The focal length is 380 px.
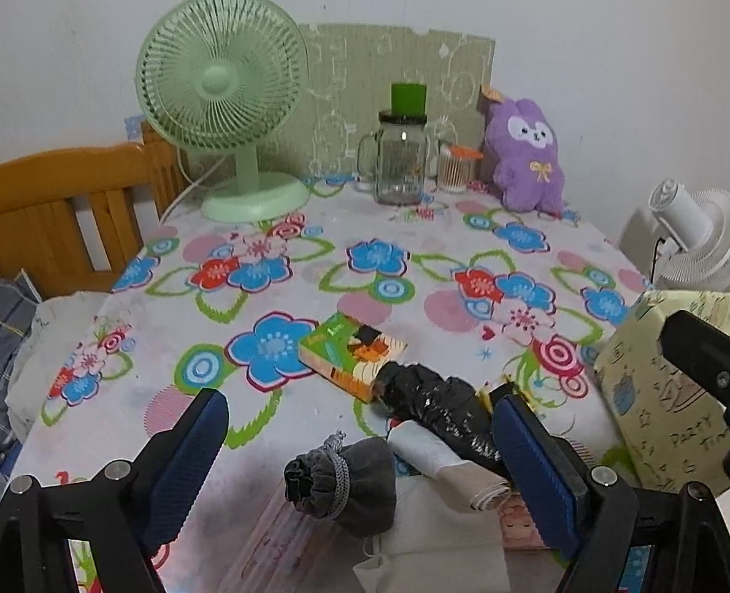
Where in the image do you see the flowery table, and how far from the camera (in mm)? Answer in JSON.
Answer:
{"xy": [366, 255], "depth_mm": 453}

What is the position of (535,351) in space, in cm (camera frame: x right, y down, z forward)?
(16.0, 5.1, 32.7)

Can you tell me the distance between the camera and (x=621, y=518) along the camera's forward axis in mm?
52

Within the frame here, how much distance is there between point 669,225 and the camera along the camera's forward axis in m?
0.61

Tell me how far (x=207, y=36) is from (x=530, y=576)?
56.5 centimetres

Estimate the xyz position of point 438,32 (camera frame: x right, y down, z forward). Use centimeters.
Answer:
(13.0, -45.7, 53.1)

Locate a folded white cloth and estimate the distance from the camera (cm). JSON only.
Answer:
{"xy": [434, 549], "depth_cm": 16.6}

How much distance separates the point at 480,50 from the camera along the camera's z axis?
552 mm

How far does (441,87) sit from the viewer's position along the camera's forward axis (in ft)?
1.95

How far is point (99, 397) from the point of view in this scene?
0.852 ft

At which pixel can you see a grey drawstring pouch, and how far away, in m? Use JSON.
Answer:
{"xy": [348, 482], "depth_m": 0.175}

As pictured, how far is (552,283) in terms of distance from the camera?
417 millimetres

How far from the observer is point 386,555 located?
6.61 inches

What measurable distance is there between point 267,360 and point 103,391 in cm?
15.5

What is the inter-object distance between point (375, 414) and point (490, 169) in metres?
0.53

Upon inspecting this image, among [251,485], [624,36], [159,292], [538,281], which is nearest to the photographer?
[251,485]

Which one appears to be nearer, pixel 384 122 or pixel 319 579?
pixel 319 579

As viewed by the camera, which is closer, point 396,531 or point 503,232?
point 396,531

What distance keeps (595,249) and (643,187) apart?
45.6 cm

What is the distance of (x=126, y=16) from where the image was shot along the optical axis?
1.421 ft

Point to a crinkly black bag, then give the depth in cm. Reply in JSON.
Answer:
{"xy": [439, 411], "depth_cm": 22.6}
